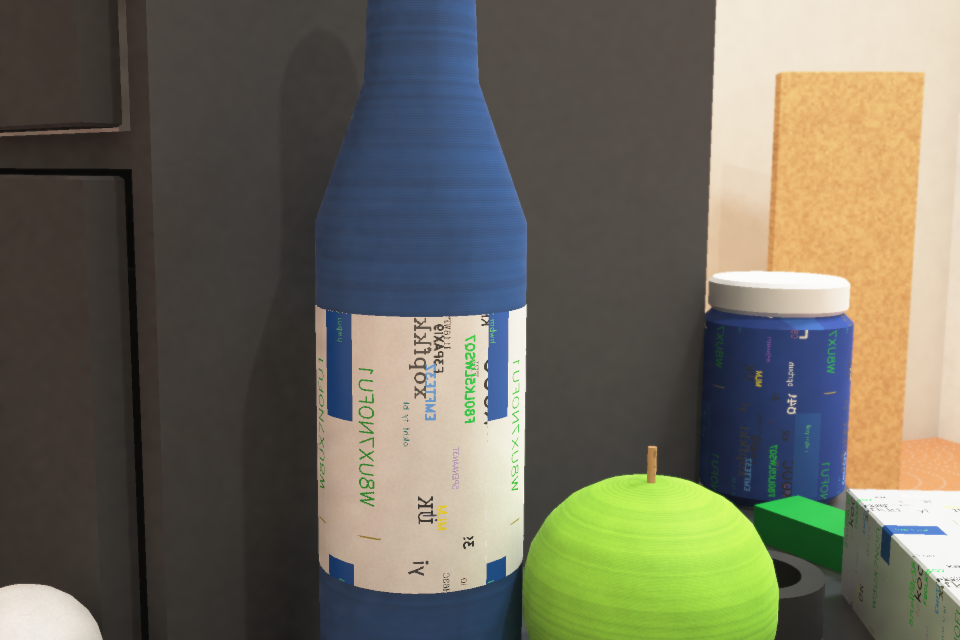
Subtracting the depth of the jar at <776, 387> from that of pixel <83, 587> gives -17 centimetres.
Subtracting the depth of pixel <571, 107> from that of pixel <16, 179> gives -10 centimetres.
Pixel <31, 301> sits 31 centimetres from the camera.
